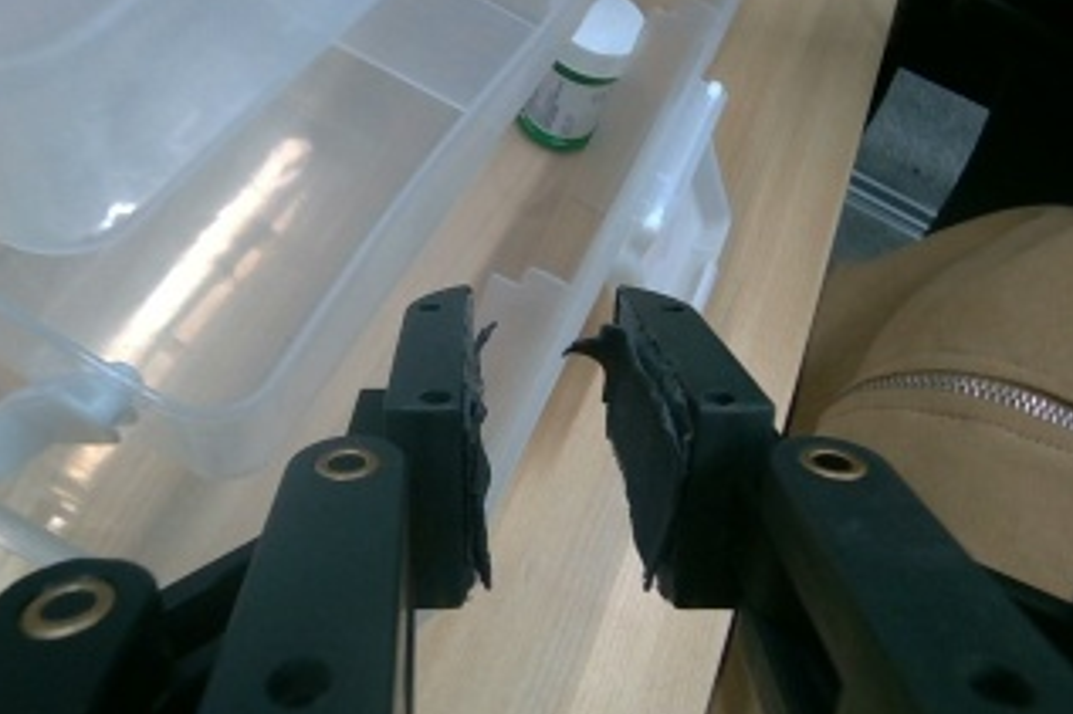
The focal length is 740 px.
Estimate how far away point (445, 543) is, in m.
0.082
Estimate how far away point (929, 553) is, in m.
0.061
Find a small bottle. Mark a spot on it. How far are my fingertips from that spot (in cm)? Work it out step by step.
Where the fingertips would meet: at (523, 330), depth ≈ 10.8 cm
Small bottle: at (583, 69), depth ≈ 28.4 cm
Ahead = object depth - fingertip depth = 28.4 - 10.8 = 17.6 cm
Right of the fingertips ≈ 3.1 cm
Down from the fingertips ≈ -10.9 cm
Total distance = sqrt(ahead^2 + right^2 + down^2) = sqrt(17.6^2 + 3.1^2 + (-10.9)^2) = 20.9 cm
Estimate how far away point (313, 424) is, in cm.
24.4
